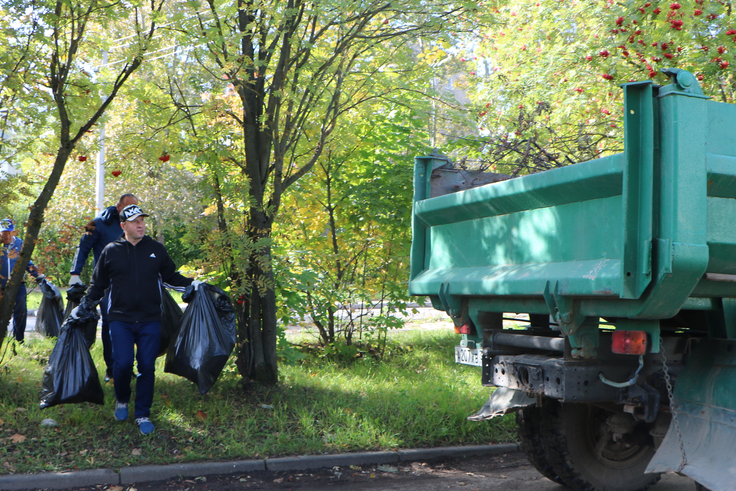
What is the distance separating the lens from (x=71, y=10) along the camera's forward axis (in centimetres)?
597

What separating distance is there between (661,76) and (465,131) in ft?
7.99

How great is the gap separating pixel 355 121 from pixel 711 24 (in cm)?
364

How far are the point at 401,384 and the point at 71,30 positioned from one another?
4.62m

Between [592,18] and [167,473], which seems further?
[592,18]

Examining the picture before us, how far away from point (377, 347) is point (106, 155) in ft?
16.5

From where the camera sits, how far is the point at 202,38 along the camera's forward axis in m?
5.89

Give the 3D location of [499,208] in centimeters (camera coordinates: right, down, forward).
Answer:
(76, -22, 422)

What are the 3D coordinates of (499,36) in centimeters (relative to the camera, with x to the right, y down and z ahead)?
(193, -307, 1073)

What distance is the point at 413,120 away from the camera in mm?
8915

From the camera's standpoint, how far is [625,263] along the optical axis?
3.31 m

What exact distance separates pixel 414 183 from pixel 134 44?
9.79 ft

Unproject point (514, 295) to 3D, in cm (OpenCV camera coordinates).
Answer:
(80, 27, 400)

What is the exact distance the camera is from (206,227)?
677 centimetres

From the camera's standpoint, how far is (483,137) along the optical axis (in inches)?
328

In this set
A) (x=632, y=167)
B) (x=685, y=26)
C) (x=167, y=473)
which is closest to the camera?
(x=632, y=167)

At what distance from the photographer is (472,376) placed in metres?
8.42

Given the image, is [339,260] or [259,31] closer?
[259,31]

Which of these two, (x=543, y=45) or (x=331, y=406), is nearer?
(x=331, y=406)

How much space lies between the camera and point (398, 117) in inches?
355

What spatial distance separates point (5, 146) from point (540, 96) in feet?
18.9

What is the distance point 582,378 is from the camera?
375cm

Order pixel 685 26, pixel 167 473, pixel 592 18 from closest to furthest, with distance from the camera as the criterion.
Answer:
pixel 167 473
pixel 685 26
pixel 592 18
